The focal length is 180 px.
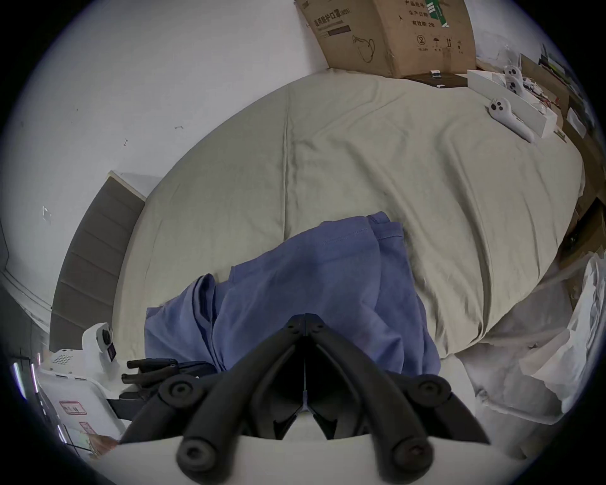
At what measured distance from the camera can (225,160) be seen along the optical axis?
446 millimetres

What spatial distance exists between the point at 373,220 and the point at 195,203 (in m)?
0.425

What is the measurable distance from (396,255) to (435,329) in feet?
0.252

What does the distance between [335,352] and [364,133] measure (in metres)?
0.320

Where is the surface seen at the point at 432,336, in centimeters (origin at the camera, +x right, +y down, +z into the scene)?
(11.2, 8.2, 11.5)

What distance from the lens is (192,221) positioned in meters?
0.366

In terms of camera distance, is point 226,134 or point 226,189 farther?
point 226,134

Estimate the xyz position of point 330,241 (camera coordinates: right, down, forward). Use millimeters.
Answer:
(25, -2, 164)

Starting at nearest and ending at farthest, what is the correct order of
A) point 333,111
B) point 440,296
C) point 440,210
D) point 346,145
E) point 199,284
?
point 440,296
point 440,210
point 199,284
point 346,145
point 333,111

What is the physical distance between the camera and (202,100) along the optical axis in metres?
0.677

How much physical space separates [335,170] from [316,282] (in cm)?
17.0

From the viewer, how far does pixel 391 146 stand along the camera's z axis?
22.4 centimetres

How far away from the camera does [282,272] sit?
0.173 meters

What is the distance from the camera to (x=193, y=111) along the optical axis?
0.706 meters

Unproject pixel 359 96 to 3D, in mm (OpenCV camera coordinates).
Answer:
(146, -374, 344)

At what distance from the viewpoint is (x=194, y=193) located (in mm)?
439

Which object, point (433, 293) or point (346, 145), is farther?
point (346, 145)

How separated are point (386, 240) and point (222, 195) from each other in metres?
0.332

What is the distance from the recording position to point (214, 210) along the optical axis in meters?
0.338

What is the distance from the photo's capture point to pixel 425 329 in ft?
0.375

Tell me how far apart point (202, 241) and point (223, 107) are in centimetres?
91.7

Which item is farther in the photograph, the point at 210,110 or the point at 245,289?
the point at 210,110

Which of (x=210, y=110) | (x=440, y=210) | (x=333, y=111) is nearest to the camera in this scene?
(x=440, y=210)
